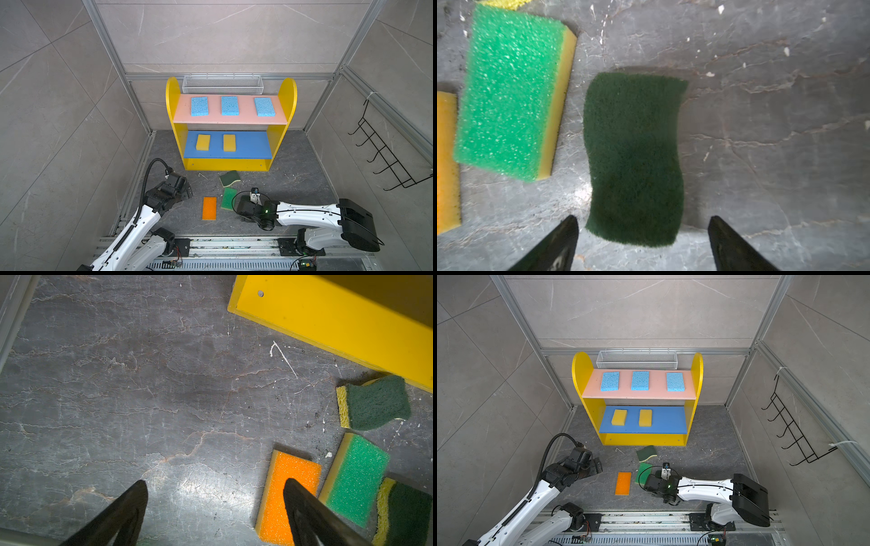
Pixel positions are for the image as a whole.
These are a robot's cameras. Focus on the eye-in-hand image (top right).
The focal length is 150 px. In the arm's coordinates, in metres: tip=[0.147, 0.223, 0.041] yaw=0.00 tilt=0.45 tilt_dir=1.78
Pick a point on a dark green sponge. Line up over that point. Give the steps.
Dark green sponge: pixel (634, 159)
Going straight down, the gripper lands at: (644, 212)
Offset right in the picture ≈ -0.007 m
Offset up in the picture ≈ 0.034 m
Picture right, in the arm's axes = (cos(yaw), sin(yaw)) = (cos(0.00), sin(0.00)) = (1.000, 0.000)
Picture up, in the arm's axes = (-sin(yaw), cos(yaw)) = (0.000, 1.000)
Move = offset right * picture right + offset up * picture up = -0.007 * (1.000, 0.000) + 0.034 * (0.000, 1.000) = (-0.007, 0.034) m
Target = tip + move = (0.147, 0.223) + (-0.007, 0.034) = (0.140, 0.257) m
Distance to move = sqrt((-0.007)^2 + 0.034^2) = 0.035 m
Lined up before the move (within 0.02 m)? 0.035 >= 0.02, so no
